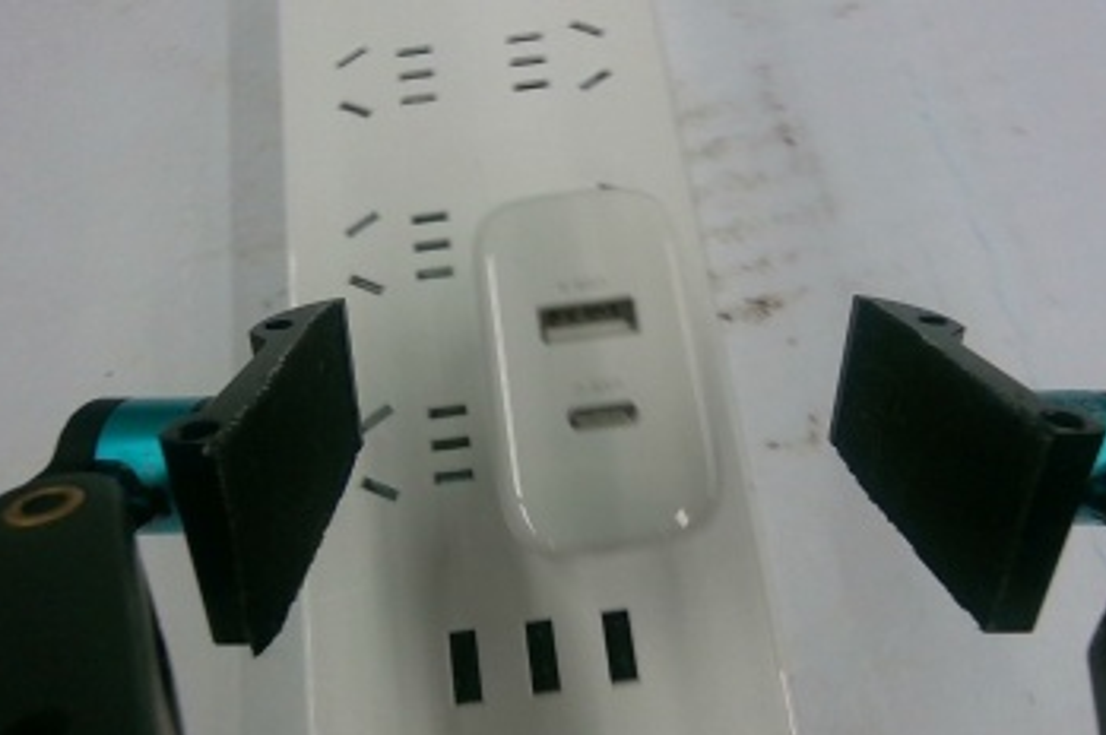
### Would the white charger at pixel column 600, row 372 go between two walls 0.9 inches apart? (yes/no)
no

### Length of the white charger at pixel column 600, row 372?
2.9 inches

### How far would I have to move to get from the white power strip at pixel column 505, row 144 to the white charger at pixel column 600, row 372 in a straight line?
2.2 inches

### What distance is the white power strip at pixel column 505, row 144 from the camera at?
5.9 inches

